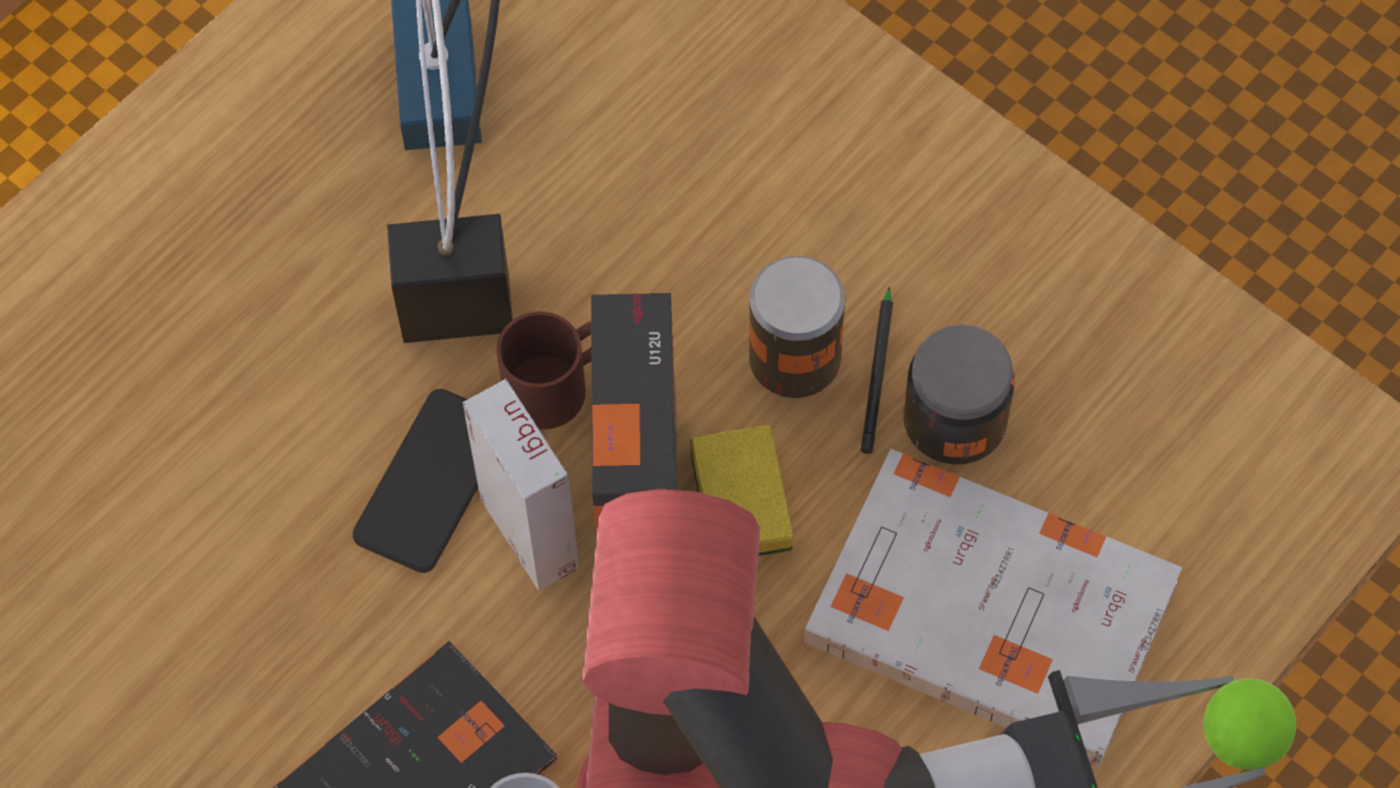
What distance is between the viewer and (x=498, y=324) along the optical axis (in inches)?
95.16

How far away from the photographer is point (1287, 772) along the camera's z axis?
10.525 feet

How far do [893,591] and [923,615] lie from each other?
30mm

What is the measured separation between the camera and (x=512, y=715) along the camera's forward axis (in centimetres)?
228.0

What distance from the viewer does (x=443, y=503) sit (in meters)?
2.360

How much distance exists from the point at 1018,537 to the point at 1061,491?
0.070 m

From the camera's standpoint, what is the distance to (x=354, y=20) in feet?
8.424

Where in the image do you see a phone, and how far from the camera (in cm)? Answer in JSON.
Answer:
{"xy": [422, 488], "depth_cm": 236.6}

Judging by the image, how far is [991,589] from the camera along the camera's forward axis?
2.301m

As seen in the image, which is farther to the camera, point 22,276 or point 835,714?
point 22,276

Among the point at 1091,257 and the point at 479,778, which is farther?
the point at 1091,257

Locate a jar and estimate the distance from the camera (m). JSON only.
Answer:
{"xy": [958, 394], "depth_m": 2.301}

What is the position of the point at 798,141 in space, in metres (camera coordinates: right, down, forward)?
(0.082, -0.210, 2.510)

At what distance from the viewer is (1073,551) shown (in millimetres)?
2314

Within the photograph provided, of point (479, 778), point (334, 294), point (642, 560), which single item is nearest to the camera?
point (642, 560)

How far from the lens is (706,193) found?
2.489m

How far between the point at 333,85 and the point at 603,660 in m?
0.861

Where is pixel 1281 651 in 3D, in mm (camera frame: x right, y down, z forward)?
(445, 197, 2307)

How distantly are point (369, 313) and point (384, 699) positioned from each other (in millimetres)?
337
